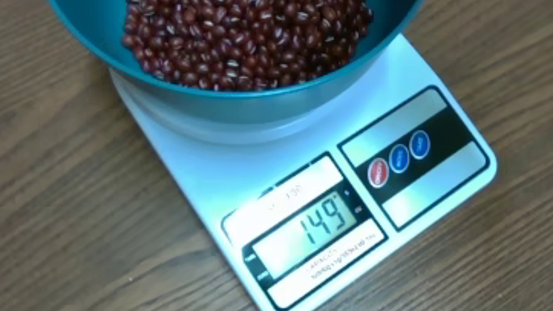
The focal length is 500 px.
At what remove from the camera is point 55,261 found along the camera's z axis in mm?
264

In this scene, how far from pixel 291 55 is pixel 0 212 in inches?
6.93

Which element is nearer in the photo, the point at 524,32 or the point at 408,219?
the point at 408,219

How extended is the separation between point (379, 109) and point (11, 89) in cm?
21.2

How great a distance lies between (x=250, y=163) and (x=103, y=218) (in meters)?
0.086

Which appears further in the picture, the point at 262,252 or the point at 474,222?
the point at 474,222

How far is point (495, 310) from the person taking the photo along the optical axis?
25.1cm

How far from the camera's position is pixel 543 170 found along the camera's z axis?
28.0cm

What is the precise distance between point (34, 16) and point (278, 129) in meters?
0.182

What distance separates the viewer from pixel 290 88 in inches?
7.18

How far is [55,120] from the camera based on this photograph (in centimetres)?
29.4

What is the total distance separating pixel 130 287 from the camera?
0.258 metres

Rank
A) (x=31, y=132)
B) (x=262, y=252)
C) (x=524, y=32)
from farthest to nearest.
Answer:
(x=524, y=32), (x=31, y=132), (x=262, y=252)

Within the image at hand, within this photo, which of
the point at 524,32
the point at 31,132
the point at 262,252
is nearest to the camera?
the point at 262,252

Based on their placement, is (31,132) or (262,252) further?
(31,132)

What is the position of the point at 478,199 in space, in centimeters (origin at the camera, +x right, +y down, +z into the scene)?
(11.5, 2.5, 27.3)

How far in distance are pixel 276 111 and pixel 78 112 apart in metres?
0.143

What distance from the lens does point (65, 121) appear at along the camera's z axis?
293mm

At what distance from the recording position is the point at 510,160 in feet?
0.926

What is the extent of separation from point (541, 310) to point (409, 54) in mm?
157

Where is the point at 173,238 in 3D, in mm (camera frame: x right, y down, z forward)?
(-54, 45, 268)

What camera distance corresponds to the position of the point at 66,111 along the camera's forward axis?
29.6cm

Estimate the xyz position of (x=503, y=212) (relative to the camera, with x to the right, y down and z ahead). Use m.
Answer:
(0.128, 0.032, 0.271)
